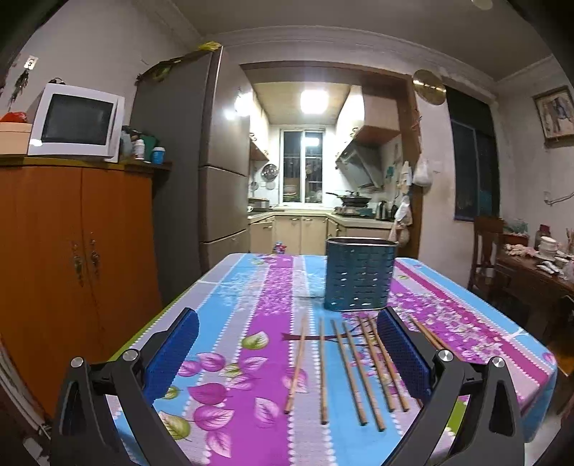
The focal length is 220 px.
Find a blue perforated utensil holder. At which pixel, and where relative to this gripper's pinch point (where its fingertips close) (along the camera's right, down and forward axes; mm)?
[360,274], offset (145, 25, 282)

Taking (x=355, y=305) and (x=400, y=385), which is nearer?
(x=400, y=385)

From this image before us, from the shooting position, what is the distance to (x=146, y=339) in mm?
292

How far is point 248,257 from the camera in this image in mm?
827

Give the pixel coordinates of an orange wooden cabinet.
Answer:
(72, 258)

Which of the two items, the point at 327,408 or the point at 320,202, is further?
the point at 320,202

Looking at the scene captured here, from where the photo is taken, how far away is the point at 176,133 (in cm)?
90.0

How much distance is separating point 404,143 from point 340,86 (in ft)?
3.69

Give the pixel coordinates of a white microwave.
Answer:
[75,122]

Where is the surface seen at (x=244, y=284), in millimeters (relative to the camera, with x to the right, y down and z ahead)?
(-109, 105, 568)

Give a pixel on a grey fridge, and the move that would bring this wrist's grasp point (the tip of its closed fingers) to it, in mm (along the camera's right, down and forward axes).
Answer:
(201,161), offset (-382, -407, 770)

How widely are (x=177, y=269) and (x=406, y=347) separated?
1108 millimetres

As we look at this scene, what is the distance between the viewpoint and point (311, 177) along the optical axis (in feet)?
12.34

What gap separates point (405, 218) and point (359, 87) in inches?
52.17

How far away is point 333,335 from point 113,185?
85.4 cm

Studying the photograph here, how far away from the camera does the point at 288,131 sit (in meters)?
3.57

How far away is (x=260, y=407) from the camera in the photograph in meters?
0.20

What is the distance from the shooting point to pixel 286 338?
339 millimetres

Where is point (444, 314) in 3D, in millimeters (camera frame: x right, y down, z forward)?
(346, 154, 373)

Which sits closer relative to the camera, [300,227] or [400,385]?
[400,385]

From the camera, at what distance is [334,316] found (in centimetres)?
41.2

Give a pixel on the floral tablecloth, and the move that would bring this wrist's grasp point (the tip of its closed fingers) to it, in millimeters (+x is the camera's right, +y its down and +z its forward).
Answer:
(251,294), offset (-81, 84, 378)
